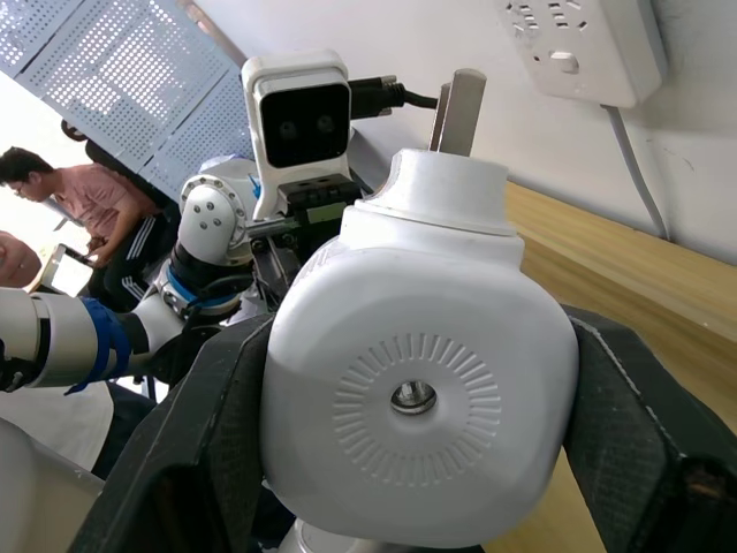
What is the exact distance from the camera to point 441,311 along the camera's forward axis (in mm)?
76

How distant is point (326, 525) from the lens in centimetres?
8.5

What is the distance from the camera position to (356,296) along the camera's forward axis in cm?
7.5

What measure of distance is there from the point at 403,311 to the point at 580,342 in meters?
0.034

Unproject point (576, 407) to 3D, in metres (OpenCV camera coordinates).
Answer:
(0.039, 0.024, 0.084)

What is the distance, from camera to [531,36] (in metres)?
0.288

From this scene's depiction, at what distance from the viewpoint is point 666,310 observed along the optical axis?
0.370 metres

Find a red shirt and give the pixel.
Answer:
[80, 197]

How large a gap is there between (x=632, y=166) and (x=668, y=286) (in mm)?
106

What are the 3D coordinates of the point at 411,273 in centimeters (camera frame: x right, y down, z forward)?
(0.7, 0.0, 7.5)

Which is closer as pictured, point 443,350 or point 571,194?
point 443,350

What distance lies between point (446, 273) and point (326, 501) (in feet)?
0.158

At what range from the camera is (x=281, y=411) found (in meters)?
0.080

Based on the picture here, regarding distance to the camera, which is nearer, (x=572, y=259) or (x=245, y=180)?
(x=245, y=180)

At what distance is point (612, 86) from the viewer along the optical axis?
0.873 feet

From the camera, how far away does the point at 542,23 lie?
10.61 inches

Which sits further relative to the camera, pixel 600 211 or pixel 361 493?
pixel 600 211

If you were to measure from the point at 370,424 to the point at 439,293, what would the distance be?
0.027 m
